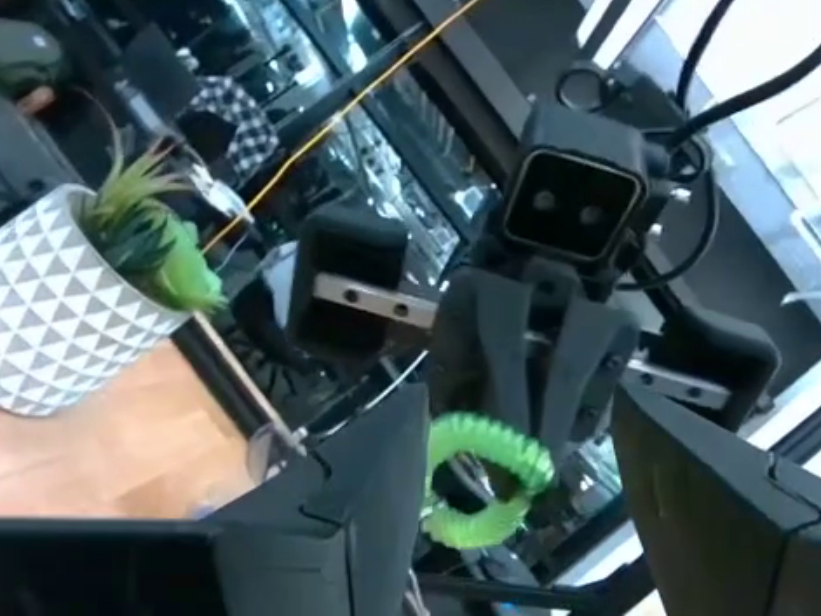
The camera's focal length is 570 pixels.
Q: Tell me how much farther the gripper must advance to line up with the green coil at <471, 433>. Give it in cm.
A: 3.8
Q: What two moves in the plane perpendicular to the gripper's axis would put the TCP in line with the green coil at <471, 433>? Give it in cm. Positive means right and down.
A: (-0.5, 3.1)
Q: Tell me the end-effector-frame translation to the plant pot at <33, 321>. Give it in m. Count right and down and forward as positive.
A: (-0.292, 0.082, 0.252)
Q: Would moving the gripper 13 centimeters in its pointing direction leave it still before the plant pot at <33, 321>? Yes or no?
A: yes
